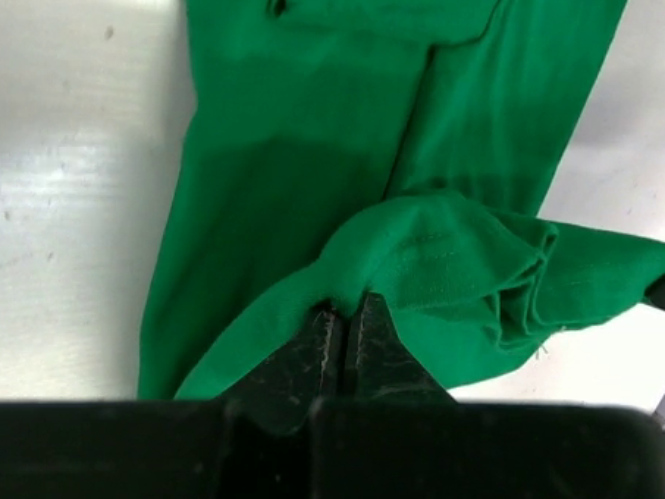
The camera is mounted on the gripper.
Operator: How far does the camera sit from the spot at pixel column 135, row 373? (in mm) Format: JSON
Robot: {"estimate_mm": 233}
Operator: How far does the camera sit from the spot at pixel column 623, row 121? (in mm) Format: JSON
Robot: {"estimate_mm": 331}
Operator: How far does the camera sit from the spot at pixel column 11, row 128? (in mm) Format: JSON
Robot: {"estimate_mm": 166}
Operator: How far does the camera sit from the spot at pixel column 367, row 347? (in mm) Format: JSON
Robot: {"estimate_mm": 103}
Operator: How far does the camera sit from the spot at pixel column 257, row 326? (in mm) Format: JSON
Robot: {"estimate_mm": 162}
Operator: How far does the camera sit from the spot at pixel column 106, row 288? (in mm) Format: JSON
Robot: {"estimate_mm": 207}
